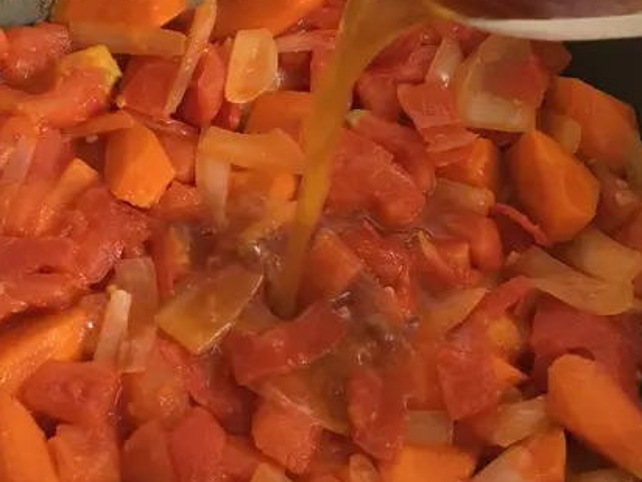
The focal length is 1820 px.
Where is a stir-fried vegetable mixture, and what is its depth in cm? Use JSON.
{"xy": [176, 343], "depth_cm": 48.8}
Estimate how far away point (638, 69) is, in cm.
53.4
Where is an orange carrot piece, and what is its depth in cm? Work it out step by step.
Position in the image: (120, 3)
Endpoints: (55, 3), (186, 3)
Apparent size = 186 - 55 = 131 px
Actual size: about 3.8 cm
Depth = focal length * actual size / apparent size = 1820 * 3.8 / 131 = 52.8 cm
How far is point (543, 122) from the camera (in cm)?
53.6
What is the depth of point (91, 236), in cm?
49.6
